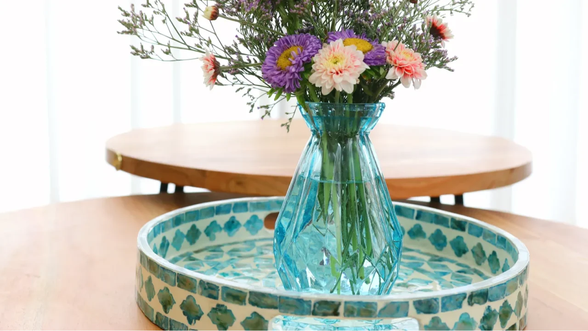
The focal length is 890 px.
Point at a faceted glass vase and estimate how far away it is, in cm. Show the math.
Pixel: (338, 208)
Edges: (337, 293), (340, 104)
Apparent size = √((340 - 337)² + (293 - 104)²) = 189 px
Real size ≈ 18.4 cm
Distance from the camera = focal length × real size / apparent size = 890 × 18.4 / 189 = 86.6 cm
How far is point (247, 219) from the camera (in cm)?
115.8
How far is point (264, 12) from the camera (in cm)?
83.7
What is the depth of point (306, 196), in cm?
88.2
